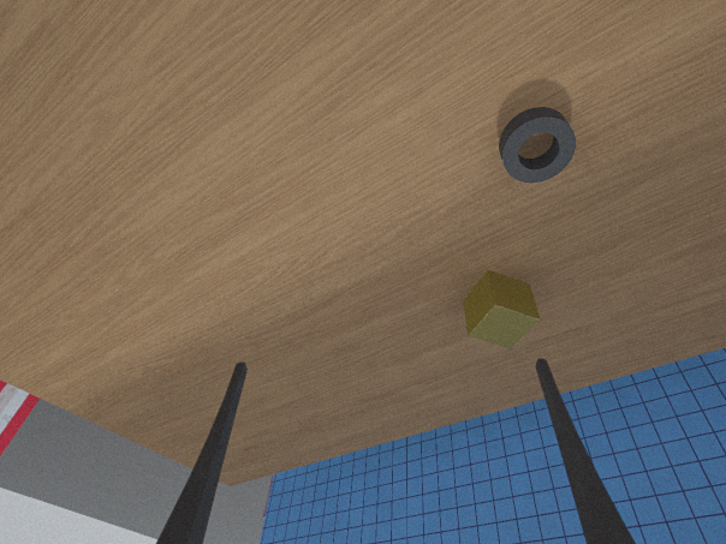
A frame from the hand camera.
<question>Estimate the true distance between the block located at (x=500, y=310) and the surface at (x=518, y=76).</question>
<answer>21.0 centimetres.</answer>
<question>So how far is the surface at (x=432, y=34) from the surface at (x=81, y=322)?</question>
<answer>53.2 centimetres.</answer>
<question>Quick one: depth of the surface at (x=19, y=169)?</question>
<answer>41.9 centimetres.</answer>
